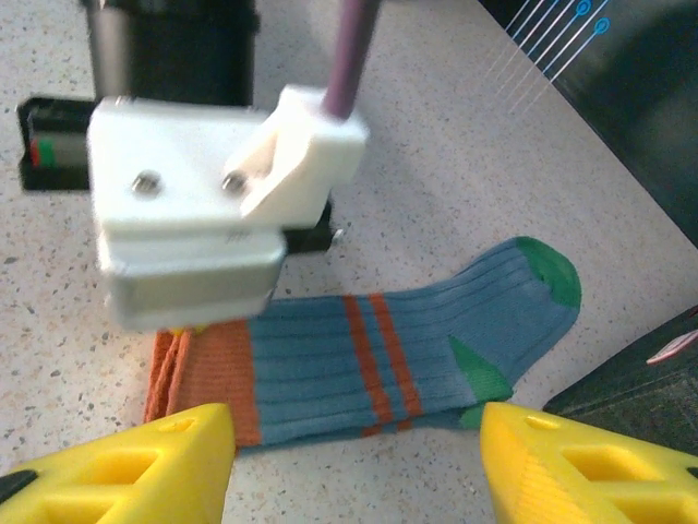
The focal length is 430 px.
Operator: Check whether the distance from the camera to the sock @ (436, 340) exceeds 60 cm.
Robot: No.
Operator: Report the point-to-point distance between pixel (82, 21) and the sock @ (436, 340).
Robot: 33.2 cm.
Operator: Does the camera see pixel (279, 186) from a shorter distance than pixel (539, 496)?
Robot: No.
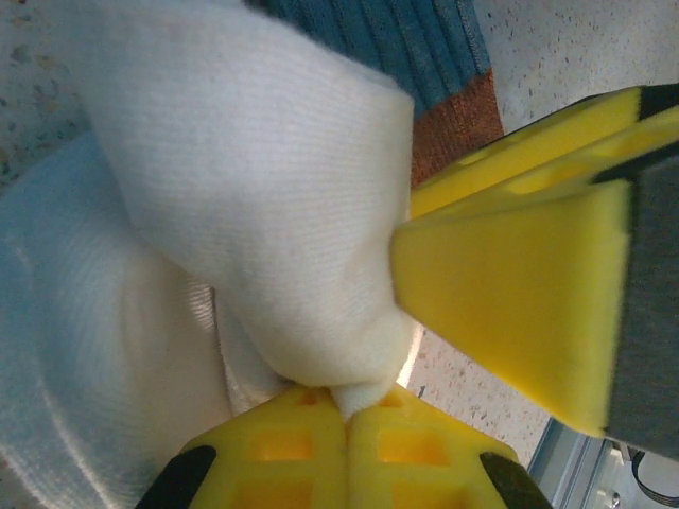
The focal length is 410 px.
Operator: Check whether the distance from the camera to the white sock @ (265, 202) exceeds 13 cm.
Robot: No.
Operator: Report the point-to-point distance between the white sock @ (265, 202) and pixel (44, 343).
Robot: 4.6 cm.
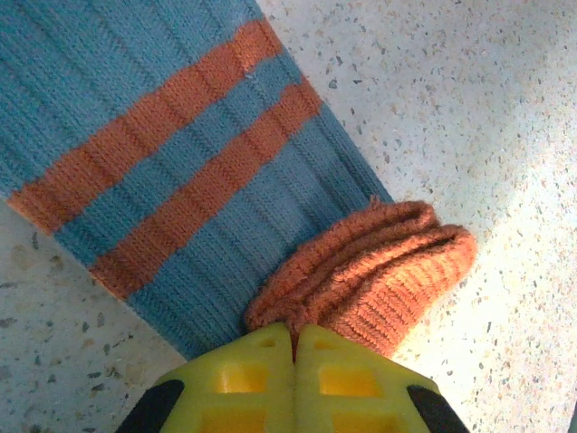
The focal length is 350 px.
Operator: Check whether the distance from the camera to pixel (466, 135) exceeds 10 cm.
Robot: Yes.
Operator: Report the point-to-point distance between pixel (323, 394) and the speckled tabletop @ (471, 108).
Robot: 15.8 cm.
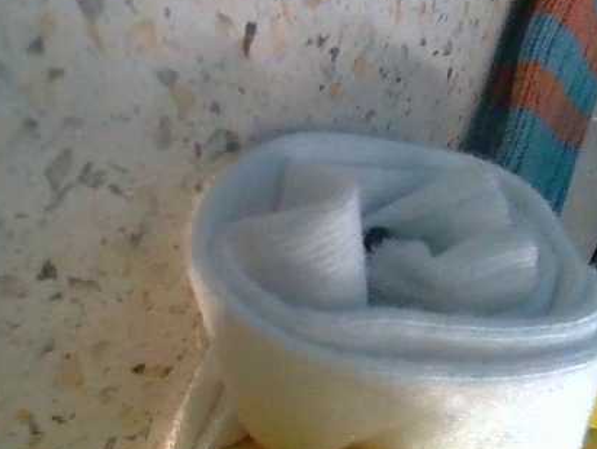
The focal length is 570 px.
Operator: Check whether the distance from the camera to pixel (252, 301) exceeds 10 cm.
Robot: No.
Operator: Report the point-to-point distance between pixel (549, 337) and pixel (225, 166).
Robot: 4.6 cm.
